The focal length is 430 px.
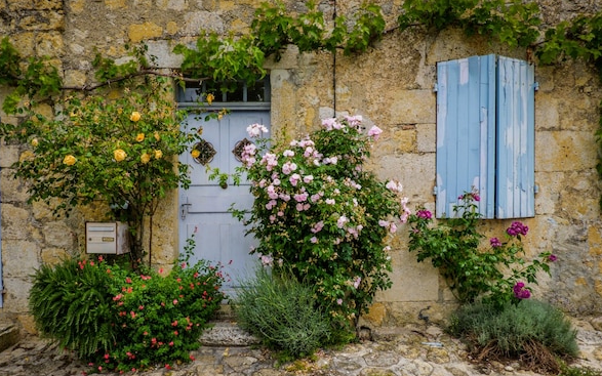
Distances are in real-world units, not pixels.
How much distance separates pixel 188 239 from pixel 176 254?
17cm

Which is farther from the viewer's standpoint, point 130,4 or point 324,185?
point 130,4

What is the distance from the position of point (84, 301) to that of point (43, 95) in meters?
1.95

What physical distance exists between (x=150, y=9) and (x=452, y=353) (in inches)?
153

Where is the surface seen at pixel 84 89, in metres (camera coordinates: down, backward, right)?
(-0.88, -3.82, -1.93)

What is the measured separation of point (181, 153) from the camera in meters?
3.60

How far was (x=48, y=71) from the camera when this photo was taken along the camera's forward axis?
12.5 ft

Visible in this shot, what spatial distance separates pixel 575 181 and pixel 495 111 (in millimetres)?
1017

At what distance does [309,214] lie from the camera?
11.0 feet

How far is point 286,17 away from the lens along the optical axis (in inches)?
143

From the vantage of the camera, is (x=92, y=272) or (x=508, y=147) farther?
(x=508, y=147)

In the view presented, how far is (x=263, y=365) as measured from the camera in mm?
3152

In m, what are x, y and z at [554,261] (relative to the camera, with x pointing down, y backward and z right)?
(0.68, -3.94, 2.32)

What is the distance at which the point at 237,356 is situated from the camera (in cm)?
329

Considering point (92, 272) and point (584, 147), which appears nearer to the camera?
point (92, 272)

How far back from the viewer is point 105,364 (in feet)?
10.1

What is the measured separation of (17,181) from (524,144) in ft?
14.9

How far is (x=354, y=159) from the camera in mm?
3611

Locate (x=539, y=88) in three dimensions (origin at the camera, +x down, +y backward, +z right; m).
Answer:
(-0.91, -3.93, 2.18)

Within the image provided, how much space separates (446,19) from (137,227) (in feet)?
10.8

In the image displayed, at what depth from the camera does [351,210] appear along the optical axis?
322 centimetres
